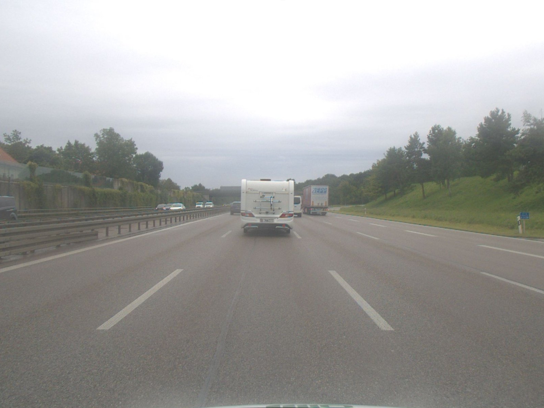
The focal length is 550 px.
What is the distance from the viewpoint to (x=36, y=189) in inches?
2555

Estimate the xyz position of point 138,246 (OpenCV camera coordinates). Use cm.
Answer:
(-442, 135, 1826)

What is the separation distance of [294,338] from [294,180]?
18.0 metres

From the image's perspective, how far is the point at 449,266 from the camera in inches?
537

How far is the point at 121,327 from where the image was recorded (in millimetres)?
6701

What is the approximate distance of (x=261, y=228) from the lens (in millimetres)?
27066

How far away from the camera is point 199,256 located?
1543 centimetres

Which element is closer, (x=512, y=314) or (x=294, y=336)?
(x=294, y=336)

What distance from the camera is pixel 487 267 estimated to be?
44.4ft

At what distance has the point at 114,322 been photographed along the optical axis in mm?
7047

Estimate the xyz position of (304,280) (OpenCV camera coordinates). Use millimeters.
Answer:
(641, 1437, 10801)

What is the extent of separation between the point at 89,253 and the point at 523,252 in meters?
13.9

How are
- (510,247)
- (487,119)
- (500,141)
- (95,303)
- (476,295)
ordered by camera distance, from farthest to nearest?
(487,119)
(500,141)
(510,247)
(476,295)
(95,303)

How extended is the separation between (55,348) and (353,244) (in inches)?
617

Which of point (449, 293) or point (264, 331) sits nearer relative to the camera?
point (264, 331)

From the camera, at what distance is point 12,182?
61.0 m

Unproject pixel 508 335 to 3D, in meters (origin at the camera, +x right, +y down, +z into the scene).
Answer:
(2.75, 1.46, 6.36)

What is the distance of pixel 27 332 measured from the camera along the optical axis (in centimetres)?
639

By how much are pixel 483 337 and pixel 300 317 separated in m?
2.30

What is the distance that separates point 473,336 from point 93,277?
750 centimetres

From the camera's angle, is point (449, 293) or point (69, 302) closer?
point (69, 302)

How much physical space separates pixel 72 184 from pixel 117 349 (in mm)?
78833

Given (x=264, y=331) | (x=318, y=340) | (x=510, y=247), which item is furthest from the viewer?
(x=510, y=247)
